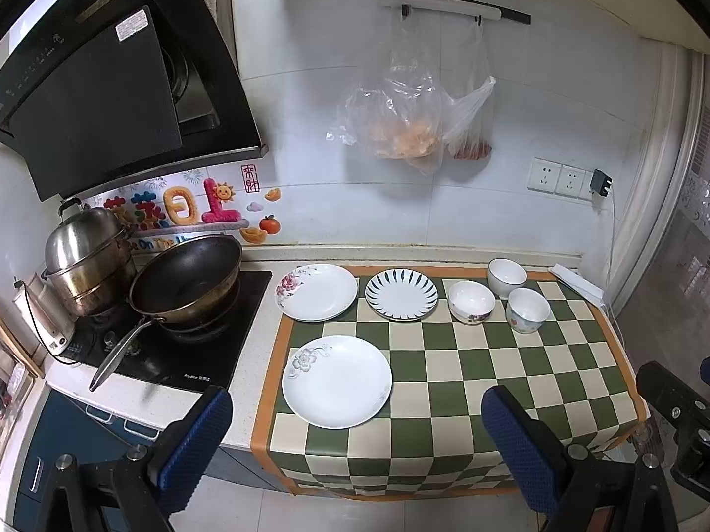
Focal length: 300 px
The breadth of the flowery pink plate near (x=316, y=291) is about 8.2 inches.
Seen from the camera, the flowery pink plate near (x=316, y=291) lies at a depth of 30.5 inches.
